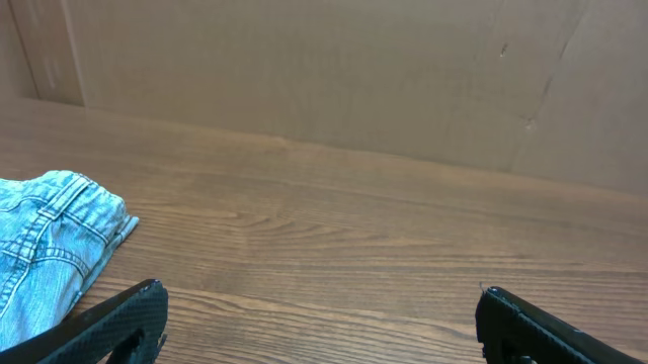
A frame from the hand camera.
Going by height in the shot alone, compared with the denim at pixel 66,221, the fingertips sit lower.
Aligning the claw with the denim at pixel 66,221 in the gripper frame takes 21.0 cm to the left and 7.3 cm down.
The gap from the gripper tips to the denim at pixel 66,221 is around 26.9 cm.
